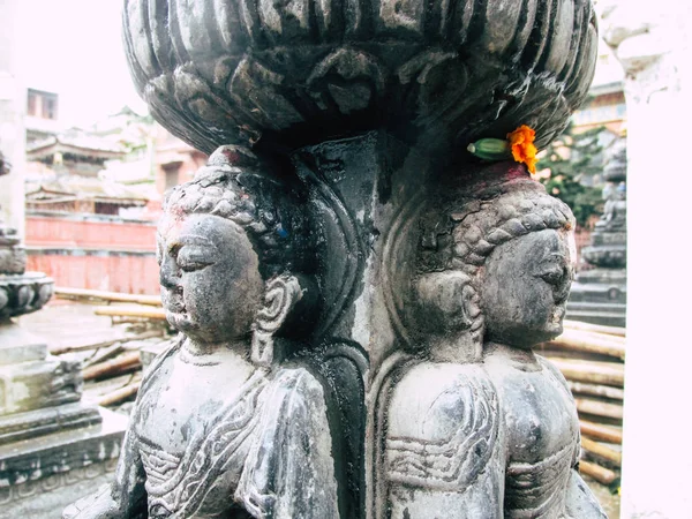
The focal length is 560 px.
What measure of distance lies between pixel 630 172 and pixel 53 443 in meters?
2.53

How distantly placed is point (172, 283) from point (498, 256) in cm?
56

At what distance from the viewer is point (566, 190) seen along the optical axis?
29.8ft

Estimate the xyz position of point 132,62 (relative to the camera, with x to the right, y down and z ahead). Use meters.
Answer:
(-0.38, -0.35, 1.00)

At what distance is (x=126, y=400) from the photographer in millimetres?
4051

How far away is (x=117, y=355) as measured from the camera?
4.84 m

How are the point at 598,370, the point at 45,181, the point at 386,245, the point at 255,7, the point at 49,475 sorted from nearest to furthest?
the point at 255,7 → the point at 386,245 → the point at 49,475 → the point at 598,370 → the point at 45,181

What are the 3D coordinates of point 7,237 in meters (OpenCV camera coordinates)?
(-1.65, -0.11, 2.76)

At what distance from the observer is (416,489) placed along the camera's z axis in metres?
0.87

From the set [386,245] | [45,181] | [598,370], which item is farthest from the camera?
[45,181]

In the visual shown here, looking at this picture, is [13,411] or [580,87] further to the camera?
[13,411]

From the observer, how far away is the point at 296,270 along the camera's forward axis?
974mm

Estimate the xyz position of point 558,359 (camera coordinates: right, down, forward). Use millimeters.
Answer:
(1340, 628, 3551)

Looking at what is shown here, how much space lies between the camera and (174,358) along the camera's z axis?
42.1 inches

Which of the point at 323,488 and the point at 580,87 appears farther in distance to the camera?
the point at 580,87

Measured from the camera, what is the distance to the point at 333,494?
2.79 feet

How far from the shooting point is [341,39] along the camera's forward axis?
781 millimetres

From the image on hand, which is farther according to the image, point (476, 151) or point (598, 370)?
point (598, 370)

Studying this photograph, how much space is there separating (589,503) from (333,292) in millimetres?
619

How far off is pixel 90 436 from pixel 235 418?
1895 mm

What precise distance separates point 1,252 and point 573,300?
5.01 m

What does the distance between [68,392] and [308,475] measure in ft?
7.17

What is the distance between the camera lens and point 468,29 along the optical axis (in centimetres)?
78
